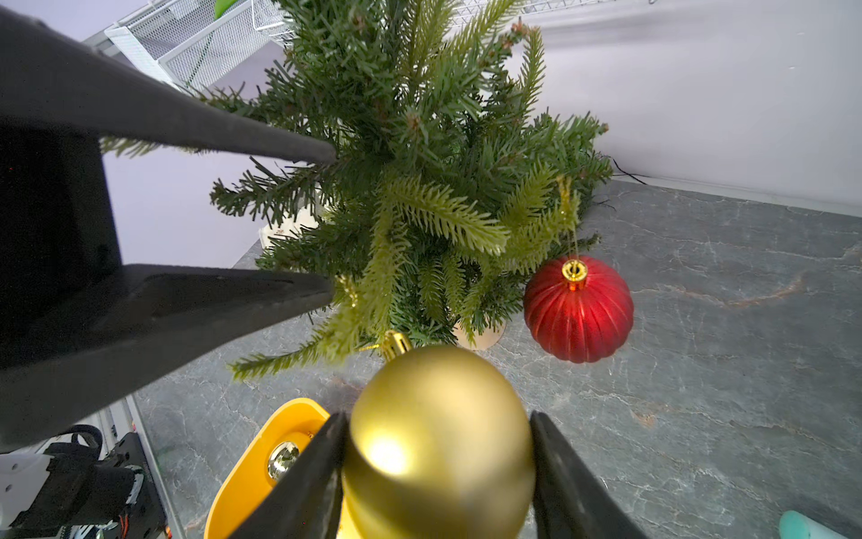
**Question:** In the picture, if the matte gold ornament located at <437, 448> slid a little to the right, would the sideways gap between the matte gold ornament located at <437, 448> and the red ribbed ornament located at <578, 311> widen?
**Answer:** no

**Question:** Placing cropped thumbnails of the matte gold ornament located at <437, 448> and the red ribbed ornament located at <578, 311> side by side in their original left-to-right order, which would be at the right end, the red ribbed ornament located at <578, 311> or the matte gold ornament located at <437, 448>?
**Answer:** the red ribbed ornament

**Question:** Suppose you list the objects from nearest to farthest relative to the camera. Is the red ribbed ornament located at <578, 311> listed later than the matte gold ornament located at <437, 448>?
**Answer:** yes

